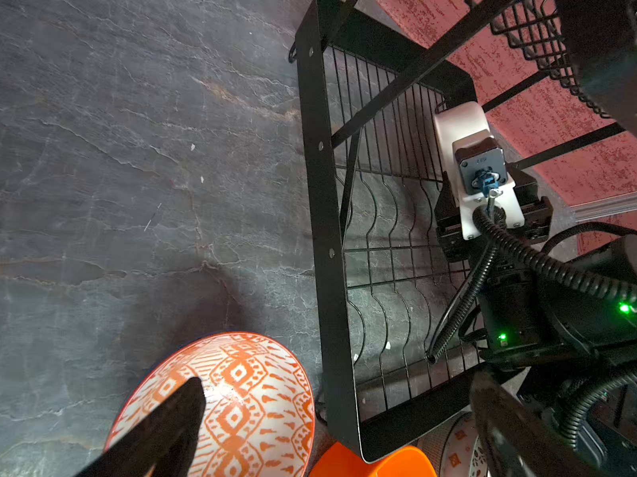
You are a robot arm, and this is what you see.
Q1. Depth difference? the point at (x=147, y=16) vs. the point at (x=546, y=430). Give it in centimetres.
A1. 19.2 centimetres

Q2. What is the depth value of the point at (x=303, y=109), in centimetres?
A2. 28.8 centimetres

Q3. I want the depth gap: how far behind the point at (x=503, y=161) is the point at (x=532, y=224), in centimetres?
A3. 4.8 centimetres

Q4. Give me the range from the camera to the point at (x=229, y=136). Give it in centimetres.
A4. 27.3 centimetres

Q5. I want to know how far the point at (x=285, y=119) is from the camera. Give it in centimetres.
A5. 30.8 centimetres

Q6. Estimate the real-world distance between the point at (x=532, y=224) and the point at (x=303, y=109). Give it in centimetres.
A6. 25.4 centimetres

Q7. Between the point at (x=147, y=16) and the point at (x=546, y=430), what's the distance, in centimetres?
A7. 37.1 centimetres

